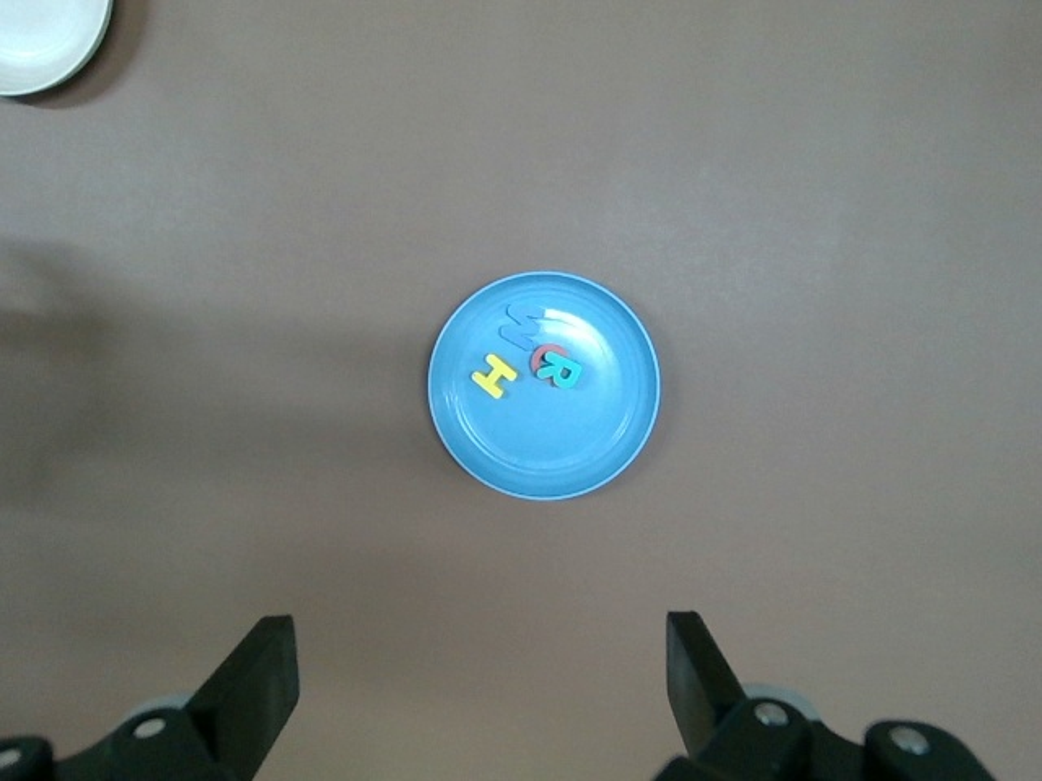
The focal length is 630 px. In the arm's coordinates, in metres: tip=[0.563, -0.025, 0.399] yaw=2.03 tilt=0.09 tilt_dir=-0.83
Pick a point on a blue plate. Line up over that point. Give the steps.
Blue plate: pixel (556, 448)
Where the gripper would land: (548, 397)
Offset right in the image ≈ 0.006 m
Offset up in the image ≈ -0.046 m
Image right, in the arm's axes = (cos(yaw), sin(yaw)) = (cos(2.03), sin(2.03)) = (-0.443, 0.896)
Image up, in the arm's axes = (-sin(yaw), cos(yaw)) = (-0.896, -0.443)
Move = offset right × image right + offset up × image up = 0.006 × (-0.443, 0.896) + (-0.046) × (-0.896, -0.443) = (0.039, 0.026) m
Target = tip + move = (0.563, -0.025) + (0.039, 0.026) = (0.602, 0.001) m
Length of the move = √(0.039² + 0.026²) = 0.047 m
Lined up before the move (within 0.02 m)? 0.047 ≥ 0.02, so no
